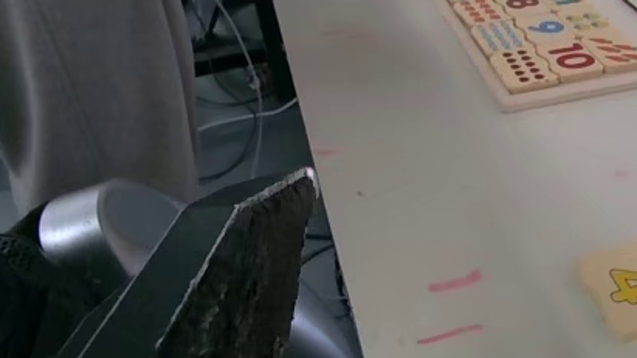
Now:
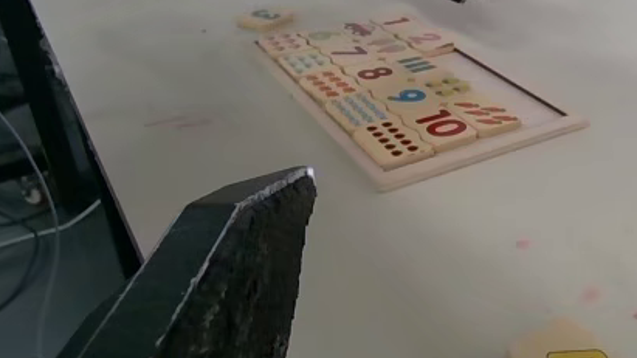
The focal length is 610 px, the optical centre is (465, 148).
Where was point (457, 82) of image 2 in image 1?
[597, 18]
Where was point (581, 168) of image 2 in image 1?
out of view
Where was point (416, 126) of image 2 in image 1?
[547, 56]
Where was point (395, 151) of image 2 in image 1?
[523, 77]
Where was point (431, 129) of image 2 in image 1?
[561, 60]
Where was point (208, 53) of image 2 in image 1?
out of view
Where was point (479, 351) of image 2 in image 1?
[554, 256]
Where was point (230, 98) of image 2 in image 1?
[393, 17]
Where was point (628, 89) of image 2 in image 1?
out of view
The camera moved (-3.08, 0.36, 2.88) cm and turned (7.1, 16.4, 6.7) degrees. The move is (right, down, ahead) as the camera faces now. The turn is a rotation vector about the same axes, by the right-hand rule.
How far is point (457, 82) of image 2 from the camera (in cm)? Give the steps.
In image 1: (597, 18)
Lens distortion: small
With the camera's turn undone = (597, 18) rotated by (-7.1, -16.4, -6.7) degrees = (409, 93)
Shift in x = 409 - 457 = -48 px
Pixels from centre = 409 - 465 = -56 px
Depth = (focal length * move right - pixels from centre * move ahead) / shift = (610 * (-3.08) - (-56) * 2.88) / (-48) = (-1878.8 - (-161.28)) / (-48) = -1717.52 / (-48) = 35.8 cm
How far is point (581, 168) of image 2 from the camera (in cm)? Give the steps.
In image 1: out of view, so can't triangulate
Depth: about 30.2 cm
